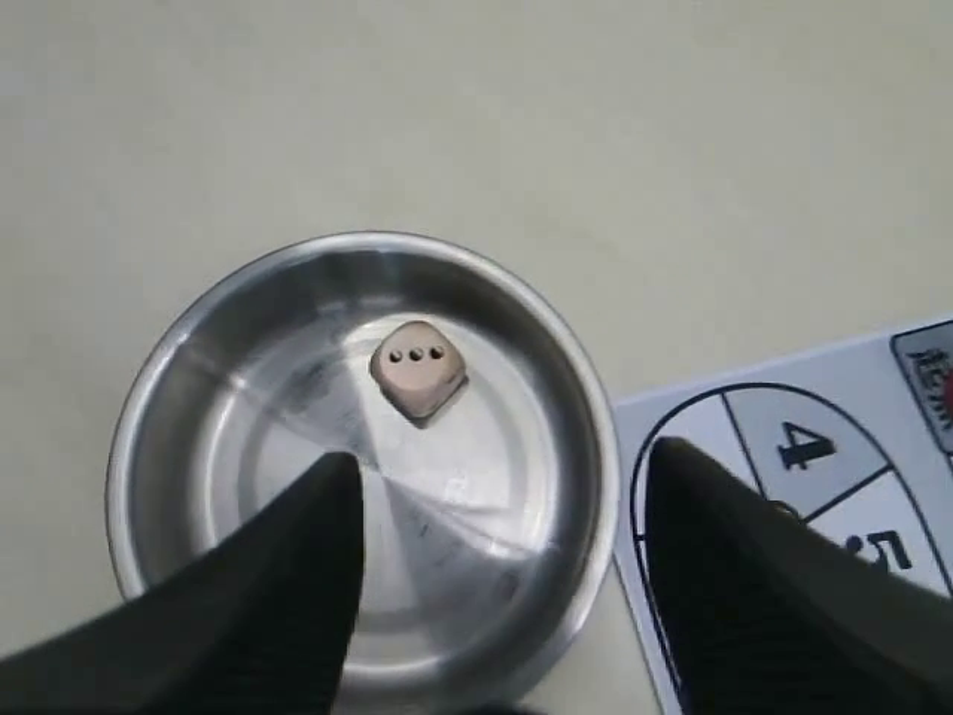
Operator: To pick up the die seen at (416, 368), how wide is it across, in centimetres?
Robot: 3.7 centimetres
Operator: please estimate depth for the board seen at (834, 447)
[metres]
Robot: 0.305 metres
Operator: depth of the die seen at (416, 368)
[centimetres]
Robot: 29.0 centimetres
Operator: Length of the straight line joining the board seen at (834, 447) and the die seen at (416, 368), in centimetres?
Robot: 17.5 centimetres
